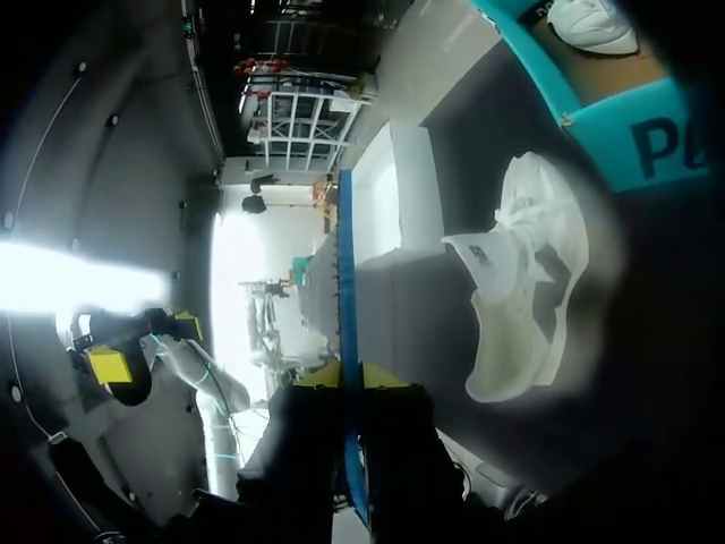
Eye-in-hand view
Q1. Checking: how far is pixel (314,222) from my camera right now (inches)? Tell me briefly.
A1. The camera is separated from pixel (314,222) by 186 in.

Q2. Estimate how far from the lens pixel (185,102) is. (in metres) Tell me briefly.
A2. Measured from the camera, pixel (185,102) is 2.18 m away.

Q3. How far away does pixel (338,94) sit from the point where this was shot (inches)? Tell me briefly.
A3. Pixel (338,94) has a depth from the camera of 100 in.

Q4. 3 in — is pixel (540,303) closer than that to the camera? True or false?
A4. false

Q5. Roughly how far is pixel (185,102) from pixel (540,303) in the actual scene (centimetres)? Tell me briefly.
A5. distance from pixel (185,102) to pixel (540,303) is roughly 425 cm

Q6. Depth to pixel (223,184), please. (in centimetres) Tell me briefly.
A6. From the lens, pixel (223,184) is about 425 cm away.

